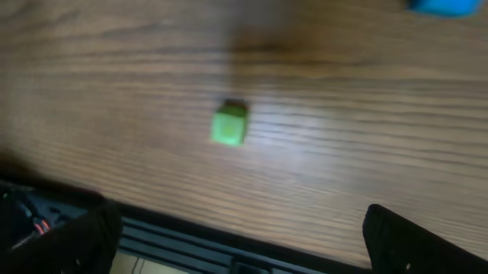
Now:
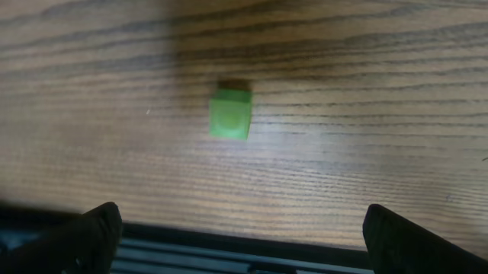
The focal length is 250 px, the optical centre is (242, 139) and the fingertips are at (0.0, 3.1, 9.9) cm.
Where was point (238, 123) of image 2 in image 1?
[234, 133]
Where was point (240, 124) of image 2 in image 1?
[236, 134]
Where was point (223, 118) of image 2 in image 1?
[224, 128]
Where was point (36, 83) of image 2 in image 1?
[85, 83]
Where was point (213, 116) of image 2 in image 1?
[216, 125]
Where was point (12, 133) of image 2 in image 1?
[59, 120]
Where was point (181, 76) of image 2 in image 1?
[196, 91]
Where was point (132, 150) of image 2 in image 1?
[149, 145]
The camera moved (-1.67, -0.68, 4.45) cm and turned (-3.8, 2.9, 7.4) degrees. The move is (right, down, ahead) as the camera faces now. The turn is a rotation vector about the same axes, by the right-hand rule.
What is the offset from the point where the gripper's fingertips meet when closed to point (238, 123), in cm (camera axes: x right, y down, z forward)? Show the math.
In image 1: (234, 133)
Lens distortion: small
With the camera's turn undone = (234, 133) rotated by (3.8, -2.9, -7.4) degrees = (219, 118)
Parallax in x = 219 − 238 = -19 px
Pixels from centre = 219 − 242 = -23 px
Depth = (focal length × move right − pixels from centre × move ahead) ÷ parallax = (250 × (-1.67) − (-23) × 4.45) ÷ (-19) = (-417.5 − (-102.35)) ÷ (-19) = -315.15 ÷ (-19) = 16.6 cm
Right of the camera = (x − centre x) × depth ÷ focal length = (238 − 242) × 16.6 ÷ 250 = -0.3 cm
Down from the camera = (y − centre y) × depth ÷ focal length = (123 − 139) × 16.6 ÷ 250 = -1.1 cm
Offset = (right, down, depth) − fingertips = (-0.3, -1.1, 16.6) − (0.0, 3.1, 9.9) = (-0.3, -4.2, 6.7) cm
Between the fingers? no
